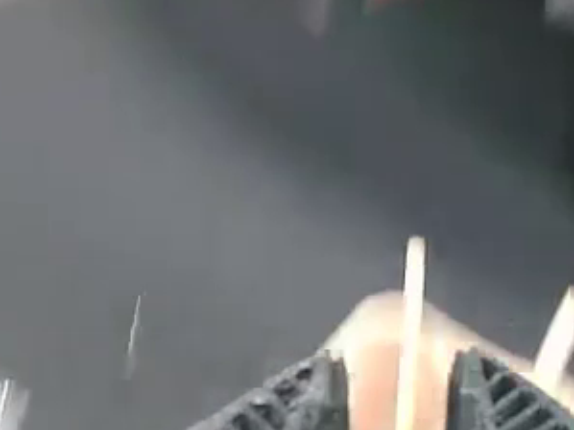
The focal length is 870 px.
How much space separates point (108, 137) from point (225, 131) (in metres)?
0.067

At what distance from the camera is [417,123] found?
20.99 inches

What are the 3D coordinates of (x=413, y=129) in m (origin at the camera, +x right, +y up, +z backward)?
(0.077, 0.053, -0.531)

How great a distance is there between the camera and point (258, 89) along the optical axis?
21.87 inches

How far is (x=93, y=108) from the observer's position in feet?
1.788

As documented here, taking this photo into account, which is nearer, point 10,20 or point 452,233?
point 452,233

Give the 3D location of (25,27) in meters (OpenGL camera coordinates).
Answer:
(-0.166, 0.121, -0.594)

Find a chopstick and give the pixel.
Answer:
(411,348)

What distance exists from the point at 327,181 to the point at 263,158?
4.1 centimetres

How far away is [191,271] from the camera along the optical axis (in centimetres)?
46.5

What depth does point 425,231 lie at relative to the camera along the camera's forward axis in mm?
478

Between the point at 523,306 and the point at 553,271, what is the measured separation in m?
0.031

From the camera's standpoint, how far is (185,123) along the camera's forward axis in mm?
536

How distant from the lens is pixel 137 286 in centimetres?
45.9

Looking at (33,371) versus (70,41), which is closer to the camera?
(33,371)

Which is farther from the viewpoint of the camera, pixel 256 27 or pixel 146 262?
pixel 256 27

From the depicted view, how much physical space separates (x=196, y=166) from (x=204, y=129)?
0.100 feet

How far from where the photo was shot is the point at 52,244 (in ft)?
1.569
